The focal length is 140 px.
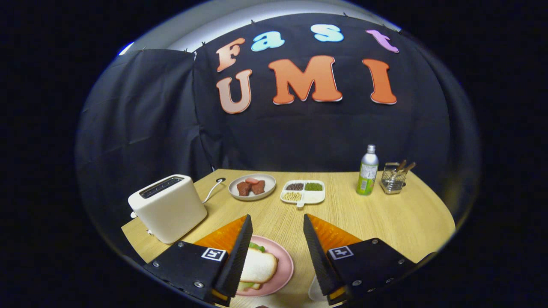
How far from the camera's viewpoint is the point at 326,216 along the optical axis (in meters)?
0.363

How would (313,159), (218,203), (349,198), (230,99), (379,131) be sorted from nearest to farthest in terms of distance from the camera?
(349,198), (218,203), (379,131), (313,159), (230,99)

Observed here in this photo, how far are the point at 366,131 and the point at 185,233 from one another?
0.883 meters

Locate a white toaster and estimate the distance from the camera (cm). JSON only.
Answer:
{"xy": [169, 207], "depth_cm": 25.3}

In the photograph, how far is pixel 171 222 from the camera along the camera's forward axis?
24.8cm

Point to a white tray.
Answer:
[313,291]

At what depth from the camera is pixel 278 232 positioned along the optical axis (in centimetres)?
32.6

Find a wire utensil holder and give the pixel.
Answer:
(393,178)

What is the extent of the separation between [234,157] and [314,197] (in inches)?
30.43

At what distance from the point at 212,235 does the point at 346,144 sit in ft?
2.374

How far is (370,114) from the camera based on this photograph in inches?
22.22

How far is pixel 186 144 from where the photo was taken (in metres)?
0.963

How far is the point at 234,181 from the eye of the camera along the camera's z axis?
62.3cm

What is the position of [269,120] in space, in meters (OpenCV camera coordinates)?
(-0.052, -0.262, 0.801)

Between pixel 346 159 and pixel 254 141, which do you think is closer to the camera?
pixel 346 159

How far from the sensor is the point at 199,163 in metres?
1.056

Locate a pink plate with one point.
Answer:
(283, 265)

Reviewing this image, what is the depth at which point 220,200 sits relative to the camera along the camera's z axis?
1.670 feet

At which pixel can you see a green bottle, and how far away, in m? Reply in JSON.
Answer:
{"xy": [368, 171], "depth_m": 0.377}

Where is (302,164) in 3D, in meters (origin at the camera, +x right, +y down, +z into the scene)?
(0.139, 0.031, 0.804)

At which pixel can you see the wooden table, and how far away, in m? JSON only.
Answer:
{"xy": [385, 214], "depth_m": 0.300}

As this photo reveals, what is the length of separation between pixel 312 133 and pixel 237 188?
49.1 centimetres

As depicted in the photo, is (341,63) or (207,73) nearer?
(341,63)
